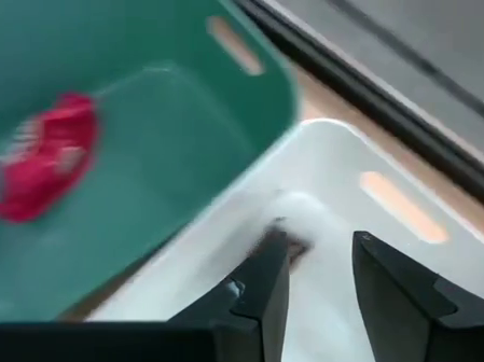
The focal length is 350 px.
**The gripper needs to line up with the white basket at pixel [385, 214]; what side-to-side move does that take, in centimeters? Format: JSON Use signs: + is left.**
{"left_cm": -4}

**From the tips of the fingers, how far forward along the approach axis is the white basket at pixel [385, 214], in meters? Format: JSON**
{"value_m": 0.09}

